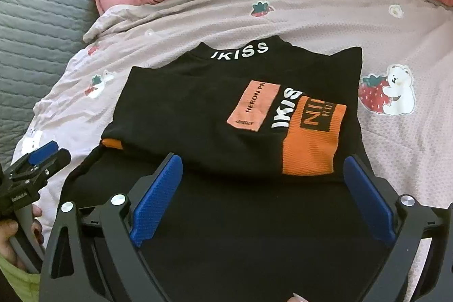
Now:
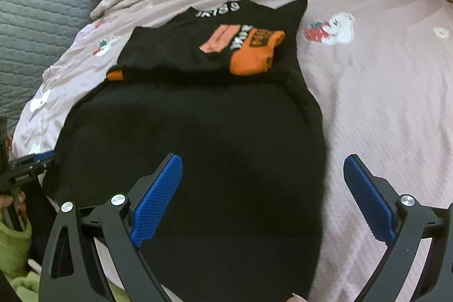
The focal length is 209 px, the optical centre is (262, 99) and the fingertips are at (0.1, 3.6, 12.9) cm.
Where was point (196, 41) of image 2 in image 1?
[217, 105]
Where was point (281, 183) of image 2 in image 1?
out of view
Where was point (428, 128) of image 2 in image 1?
out of view
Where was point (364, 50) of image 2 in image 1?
[431, 124]
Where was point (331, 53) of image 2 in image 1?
[396, 129]
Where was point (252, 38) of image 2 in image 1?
[303, 113]
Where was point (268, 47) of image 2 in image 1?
[331, 133]
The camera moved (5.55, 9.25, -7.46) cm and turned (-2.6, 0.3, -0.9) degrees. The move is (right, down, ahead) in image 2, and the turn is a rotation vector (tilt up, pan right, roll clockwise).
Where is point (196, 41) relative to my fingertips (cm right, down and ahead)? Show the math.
Same point in image 1: (217, 105)
Lens distortion: too large to triangulate
Depth: about 33.0 cm
Right of the camera: about -11.2 cm
Down from the camera: about -9.9 cm
Offset = (right, down, depth) - fingertips = (-11.2, -9.9, 33.0) - (0.1, 3.6, 12.9) = (-11.3, -13.5, 20.1) cm
Would closing now pinch that exact spot? no
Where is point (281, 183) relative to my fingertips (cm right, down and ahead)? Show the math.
Same point in image 1: out of view, so can't triangulate
Depth: about 15.4 cm
Right of the camera: about 1.4 cm
Down from the camera: about 6.6 cm
Offset = (right, down, depth) - fingertips = (1.4, 6.6, 15.4) - (0.1, 3.6, 12.9) = (1.3, 3.0, 2.5) cm
Would closing now pinch that exact spot? no
